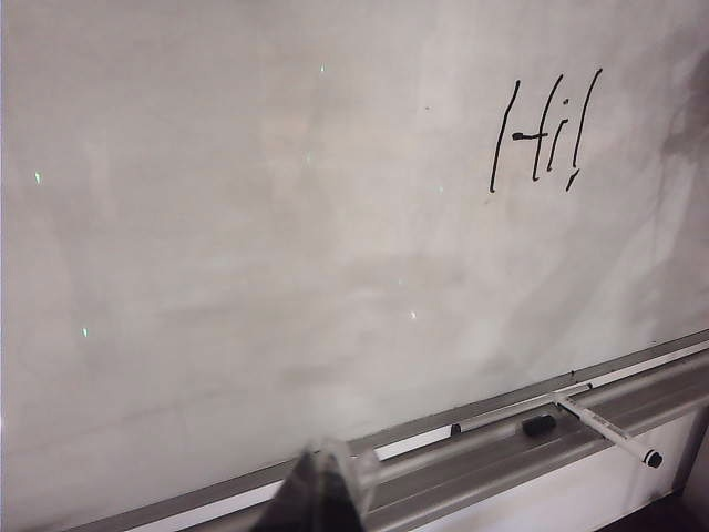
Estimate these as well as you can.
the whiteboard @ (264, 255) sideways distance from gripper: 6.1 cm to the left
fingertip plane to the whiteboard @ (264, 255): 24.0 cm
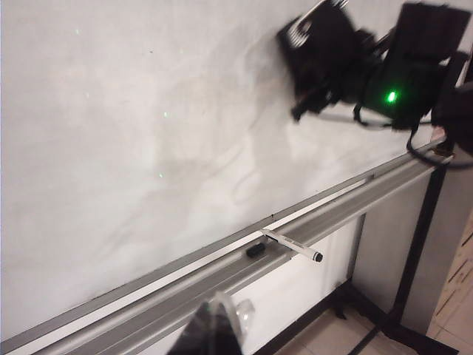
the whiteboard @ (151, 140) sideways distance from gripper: 10.0 cm to the left
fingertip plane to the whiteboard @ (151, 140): 30.1 cm
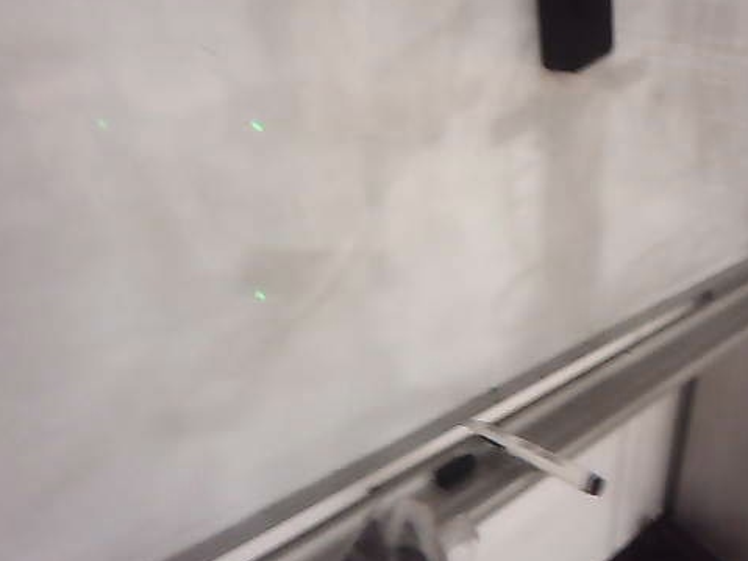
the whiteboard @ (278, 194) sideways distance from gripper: 9.0 cm to the left
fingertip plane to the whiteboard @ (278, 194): 29.5 cm
